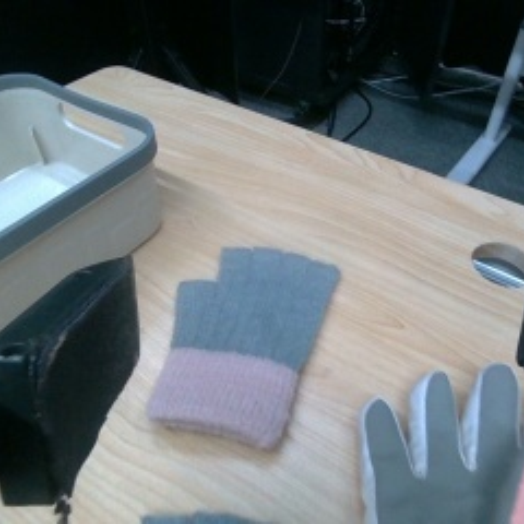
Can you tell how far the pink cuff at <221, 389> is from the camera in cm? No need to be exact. 28 centimetres
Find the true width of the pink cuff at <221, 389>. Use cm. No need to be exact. 5 centimetres
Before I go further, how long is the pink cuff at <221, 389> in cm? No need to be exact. 8 centimetres
